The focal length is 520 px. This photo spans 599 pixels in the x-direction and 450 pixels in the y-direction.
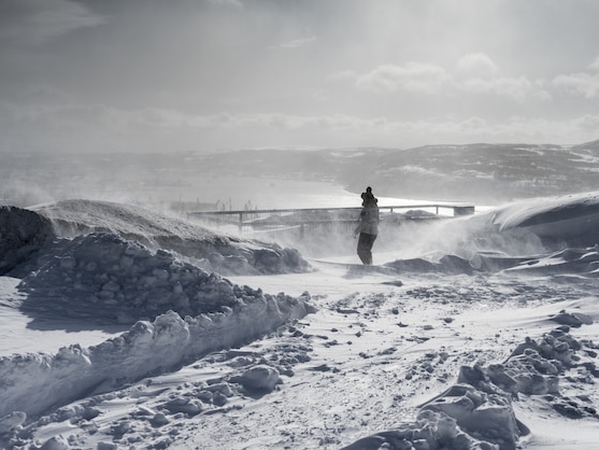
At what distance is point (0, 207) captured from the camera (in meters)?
8.63

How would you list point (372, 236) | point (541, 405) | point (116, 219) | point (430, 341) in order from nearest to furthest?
point (541, 405)
point (430, 341)
point (116, 219)
point (372, 236)

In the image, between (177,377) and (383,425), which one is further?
(177,377)

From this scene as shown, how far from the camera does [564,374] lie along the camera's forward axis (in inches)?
164

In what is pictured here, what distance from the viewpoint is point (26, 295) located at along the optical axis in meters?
5.70

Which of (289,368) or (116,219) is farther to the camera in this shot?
(116,219)

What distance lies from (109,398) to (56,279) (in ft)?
9.01

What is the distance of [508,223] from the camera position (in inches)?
601

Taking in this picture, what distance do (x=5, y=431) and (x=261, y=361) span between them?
2.04 m

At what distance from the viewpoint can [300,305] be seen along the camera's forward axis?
655cm

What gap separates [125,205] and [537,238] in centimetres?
1059

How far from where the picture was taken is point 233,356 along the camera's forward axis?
484cm

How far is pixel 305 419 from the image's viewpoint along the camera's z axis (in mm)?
3510

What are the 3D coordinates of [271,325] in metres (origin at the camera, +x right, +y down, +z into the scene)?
(-0.31, 1.12, 5.84)

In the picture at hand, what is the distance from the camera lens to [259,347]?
515 centimetres

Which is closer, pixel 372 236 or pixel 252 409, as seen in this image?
pixel 252 409

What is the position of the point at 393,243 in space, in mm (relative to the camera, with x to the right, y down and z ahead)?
(3081, 622, 17225)

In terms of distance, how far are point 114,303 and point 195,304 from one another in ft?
2.91

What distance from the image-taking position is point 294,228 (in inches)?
659

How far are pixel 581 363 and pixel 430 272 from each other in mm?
6370

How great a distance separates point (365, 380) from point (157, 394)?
5.35ft

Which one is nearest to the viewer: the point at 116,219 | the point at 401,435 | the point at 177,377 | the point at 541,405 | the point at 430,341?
the point at 401,435

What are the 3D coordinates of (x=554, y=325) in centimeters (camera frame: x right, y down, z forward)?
(282, 111, 579)
